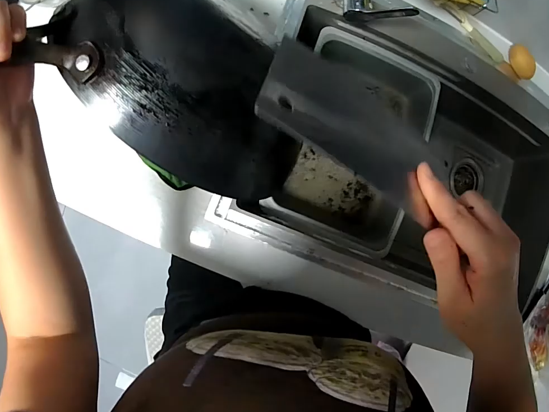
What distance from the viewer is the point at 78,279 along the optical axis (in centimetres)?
26.4

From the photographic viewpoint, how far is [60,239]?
0.247m

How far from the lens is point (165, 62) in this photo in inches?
8.52

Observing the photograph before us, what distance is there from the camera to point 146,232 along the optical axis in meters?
0.511

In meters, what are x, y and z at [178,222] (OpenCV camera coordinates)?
(-0.147, 0.027, 0.517)

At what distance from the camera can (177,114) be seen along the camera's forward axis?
0.750ft

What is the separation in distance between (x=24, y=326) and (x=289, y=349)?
222 mm

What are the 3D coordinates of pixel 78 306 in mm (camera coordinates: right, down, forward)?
(-169, 92, 259)

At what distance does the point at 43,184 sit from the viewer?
0.753 ft

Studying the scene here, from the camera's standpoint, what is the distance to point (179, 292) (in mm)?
680

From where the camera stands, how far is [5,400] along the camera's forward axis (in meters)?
0.180

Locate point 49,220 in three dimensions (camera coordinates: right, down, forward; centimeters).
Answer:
(-17.8, 1.3, 23.3)

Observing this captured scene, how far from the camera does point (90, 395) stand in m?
0.242

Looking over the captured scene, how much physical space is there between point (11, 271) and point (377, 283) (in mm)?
517
